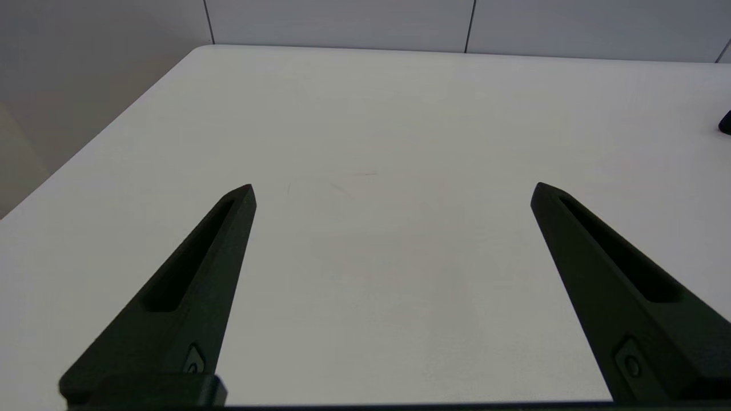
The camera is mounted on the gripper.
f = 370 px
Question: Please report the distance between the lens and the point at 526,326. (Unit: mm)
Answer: 222mm.

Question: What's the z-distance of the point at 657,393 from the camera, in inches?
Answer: 2.7in.

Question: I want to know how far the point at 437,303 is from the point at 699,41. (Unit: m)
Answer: 0.672m.

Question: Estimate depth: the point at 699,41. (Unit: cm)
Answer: 57.8cm.

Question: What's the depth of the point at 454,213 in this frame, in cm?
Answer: 29.8cm.

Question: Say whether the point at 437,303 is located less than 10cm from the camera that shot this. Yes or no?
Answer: No.

